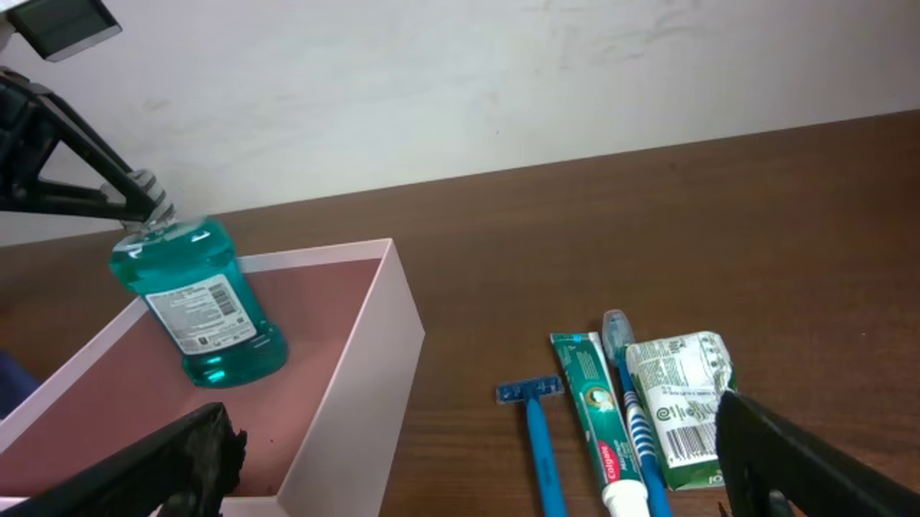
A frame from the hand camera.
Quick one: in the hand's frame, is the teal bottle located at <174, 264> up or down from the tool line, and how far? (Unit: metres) 0.055 m down
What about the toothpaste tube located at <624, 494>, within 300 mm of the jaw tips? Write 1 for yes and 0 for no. 1
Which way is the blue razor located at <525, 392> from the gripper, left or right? right
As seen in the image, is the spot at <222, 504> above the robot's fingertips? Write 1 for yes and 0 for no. 0
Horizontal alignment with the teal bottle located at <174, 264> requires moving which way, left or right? left
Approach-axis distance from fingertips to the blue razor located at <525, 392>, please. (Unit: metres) 0.162 m
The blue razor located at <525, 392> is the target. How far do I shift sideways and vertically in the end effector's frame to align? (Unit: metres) 0.043 m right; 0.130 m down
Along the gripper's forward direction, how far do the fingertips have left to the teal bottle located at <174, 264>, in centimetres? 19.0 cm
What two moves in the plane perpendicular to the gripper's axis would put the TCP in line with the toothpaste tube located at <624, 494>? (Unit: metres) 0.079 m right; 0.123 m down
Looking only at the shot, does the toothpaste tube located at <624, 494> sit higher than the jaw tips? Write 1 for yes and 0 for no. 0
